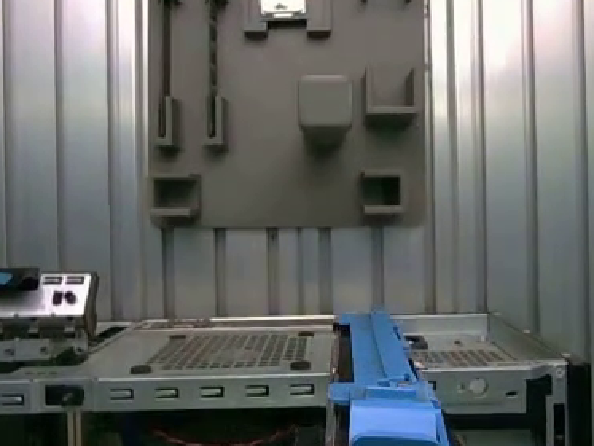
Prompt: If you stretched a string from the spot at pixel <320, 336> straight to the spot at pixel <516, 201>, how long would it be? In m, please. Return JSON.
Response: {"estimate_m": 0.189}

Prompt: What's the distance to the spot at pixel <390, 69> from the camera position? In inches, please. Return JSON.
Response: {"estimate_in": 18.1}

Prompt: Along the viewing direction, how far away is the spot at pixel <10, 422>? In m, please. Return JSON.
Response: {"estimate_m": 0.446}

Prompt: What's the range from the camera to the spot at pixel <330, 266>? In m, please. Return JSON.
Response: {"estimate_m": 0.476}

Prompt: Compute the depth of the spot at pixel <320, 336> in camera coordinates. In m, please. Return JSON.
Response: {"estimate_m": 0.397}

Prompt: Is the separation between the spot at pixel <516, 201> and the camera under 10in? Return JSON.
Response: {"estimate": false}

